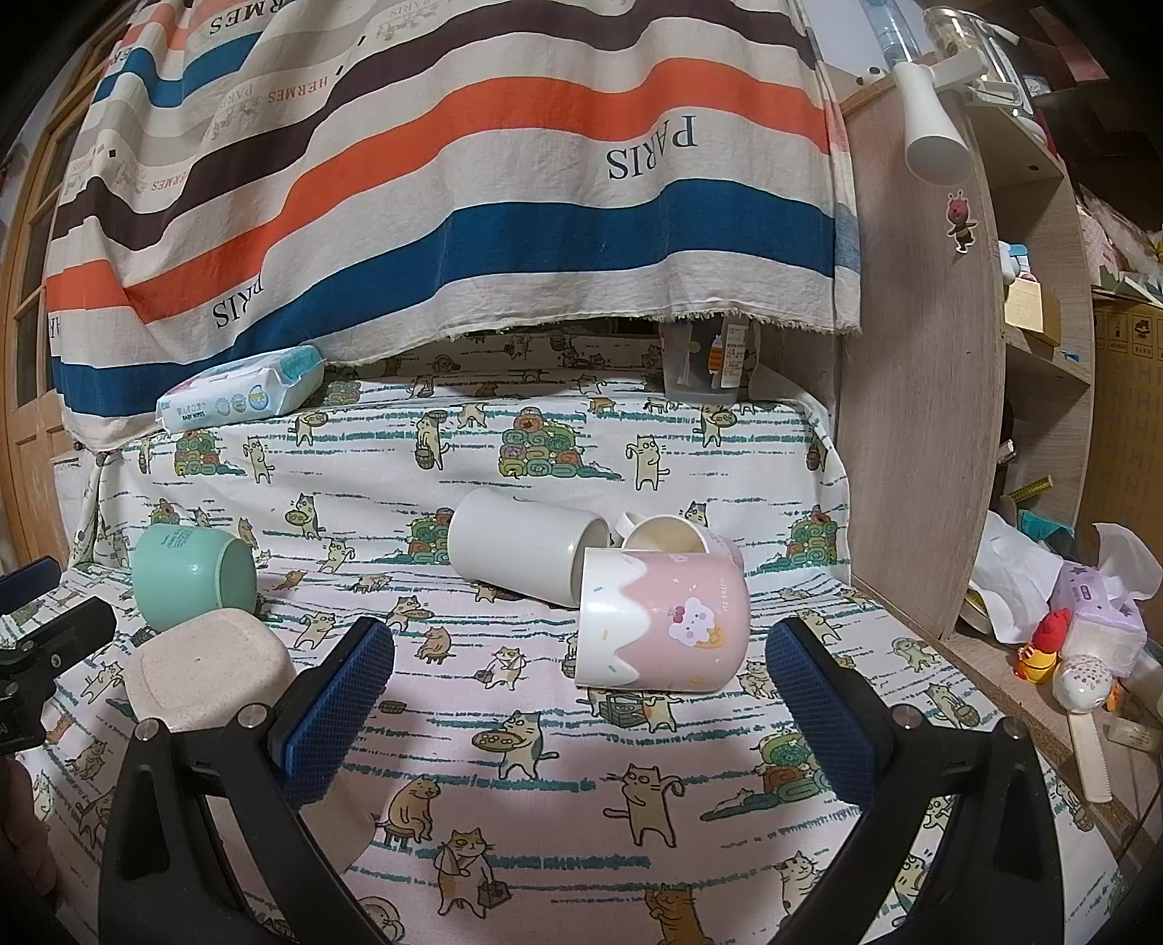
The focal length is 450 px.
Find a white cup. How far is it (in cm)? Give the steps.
Position in the image: (510, 543)
Edge pixels: (514, 591), (537, 502)
Size in pixels = √((537 − 514)² + (591 − 502)²) = 92 px
Physical size ≈ 7.3 cm
Depth = focal length × physical size / size in pixels = 450 × 7.3 / 92 = 35.7 cm
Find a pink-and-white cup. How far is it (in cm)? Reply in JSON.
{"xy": [664, 621], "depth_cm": 21.6}
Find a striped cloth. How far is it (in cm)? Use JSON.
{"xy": [361, 179], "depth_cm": 33.6}
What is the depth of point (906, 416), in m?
0.308
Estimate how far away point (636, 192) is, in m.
0.356
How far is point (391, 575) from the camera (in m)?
0.381
